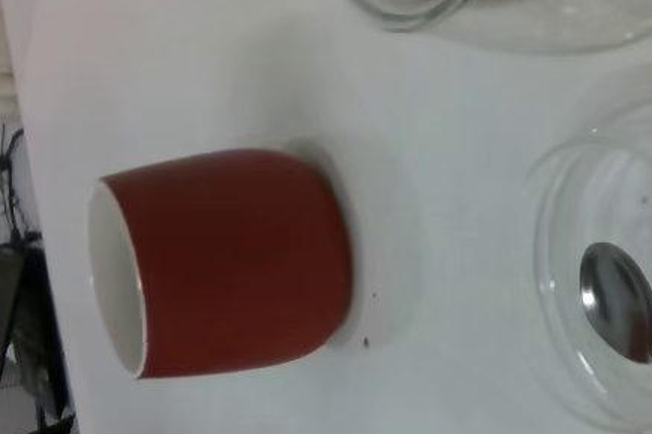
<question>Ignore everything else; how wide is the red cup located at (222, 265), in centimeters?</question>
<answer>11 cm.</answer>
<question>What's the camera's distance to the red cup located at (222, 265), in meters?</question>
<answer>0.34 m.</answer>
